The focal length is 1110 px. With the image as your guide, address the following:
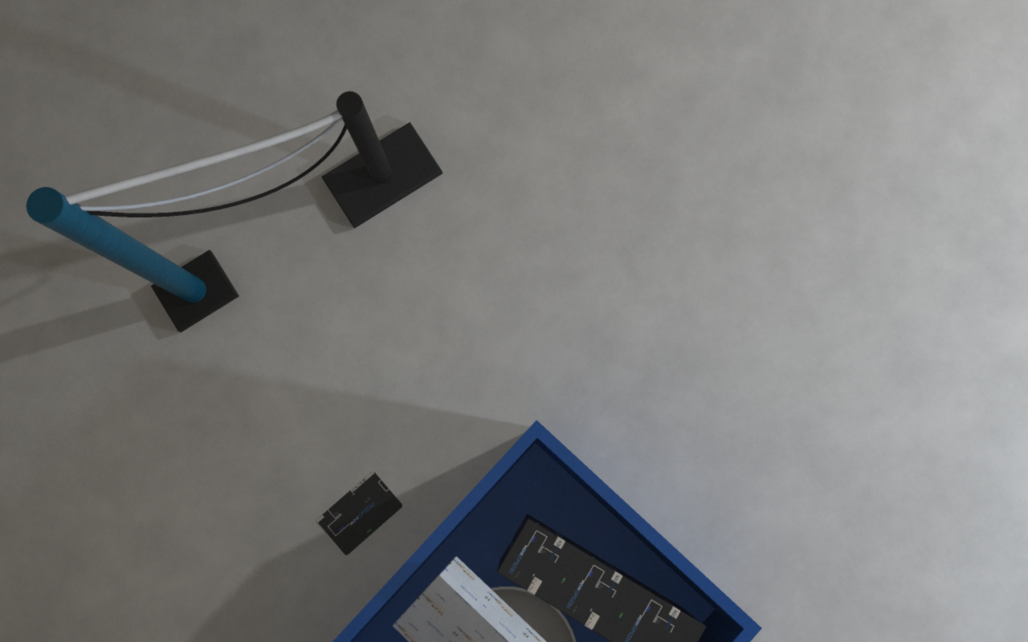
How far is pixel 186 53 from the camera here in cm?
135.4

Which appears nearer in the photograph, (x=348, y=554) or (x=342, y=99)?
(x=342, y=99)

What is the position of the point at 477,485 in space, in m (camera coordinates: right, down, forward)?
(-0.036, 0.165, 1.110)

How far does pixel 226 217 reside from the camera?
132.4 centimetres

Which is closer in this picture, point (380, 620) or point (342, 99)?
point (342, 99)

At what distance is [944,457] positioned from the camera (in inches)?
50.35

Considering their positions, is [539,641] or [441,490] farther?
[441,490]

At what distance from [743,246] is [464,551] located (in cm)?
48.2

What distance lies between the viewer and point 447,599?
1.074m

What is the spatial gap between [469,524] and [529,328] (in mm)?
236

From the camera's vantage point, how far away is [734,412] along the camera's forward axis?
1.288 m

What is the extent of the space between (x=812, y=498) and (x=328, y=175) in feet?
2.219

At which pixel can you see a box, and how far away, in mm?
(593, 589), 1096 mm

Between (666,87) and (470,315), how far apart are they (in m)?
0.364

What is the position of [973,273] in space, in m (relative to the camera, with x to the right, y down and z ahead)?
(0.541, -0.056, 1.309)

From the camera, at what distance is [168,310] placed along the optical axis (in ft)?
4.246

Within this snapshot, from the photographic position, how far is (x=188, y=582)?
1265 mm

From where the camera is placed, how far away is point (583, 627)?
1.252 metres
